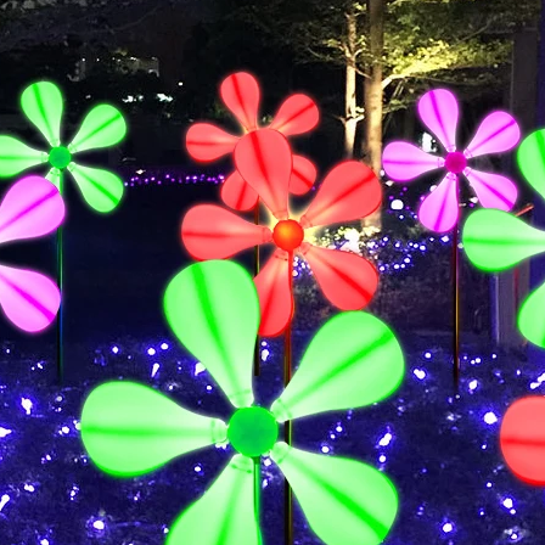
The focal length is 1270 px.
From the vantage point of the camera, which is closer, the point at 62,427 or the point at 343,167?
the point at 343,167

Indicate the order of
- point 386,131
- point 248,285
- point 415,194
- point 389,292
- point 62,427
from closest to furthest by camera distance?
point 248,285
point 62,427
point 389,292
point 415,194
point 386,131

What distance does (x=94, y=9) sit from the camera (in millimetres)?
7809

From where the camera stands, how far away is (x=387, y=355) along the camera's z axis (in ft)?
8.24

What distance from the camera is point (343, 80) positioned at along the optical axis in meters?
23.7

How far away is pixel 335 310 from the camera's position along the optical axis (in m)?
9.58

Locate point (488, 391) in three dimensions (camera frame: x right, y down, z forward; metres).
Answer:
(1.15, 0.63, 6.72)

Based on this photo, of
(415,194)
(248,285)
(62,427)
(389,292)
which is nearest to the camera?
(248,285)

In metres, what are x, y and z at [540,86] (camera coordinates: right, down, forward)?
(1.50, -1.04, 7.15)

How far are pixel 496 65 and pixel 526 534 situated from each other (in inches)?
409

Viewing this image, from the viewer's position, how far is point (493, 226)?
184 inches

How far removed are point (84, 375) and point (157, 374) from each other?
433 mm

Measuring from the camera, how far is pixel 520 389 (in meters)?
6.71

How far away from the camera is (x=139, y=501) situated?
5342 millimetres

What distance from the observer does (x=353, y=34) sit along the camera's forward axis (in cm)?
1373

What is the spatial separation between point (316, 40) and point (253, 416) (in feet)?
40.5

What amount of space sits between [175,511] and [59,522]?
1.57 ft

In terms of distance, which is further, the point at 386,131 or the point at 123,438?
the point at 386,131

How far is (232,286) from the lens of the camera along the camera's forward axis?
2404mm

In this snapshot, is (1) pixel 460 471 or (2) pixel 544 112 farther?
(2) pixel 544 112

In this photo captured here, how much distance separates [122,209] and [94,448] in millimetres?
19838

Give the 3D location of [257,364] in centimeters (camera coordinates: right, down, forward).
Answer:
(-7, 43, 601)

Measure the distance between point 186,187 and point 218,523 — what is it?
24944 mm
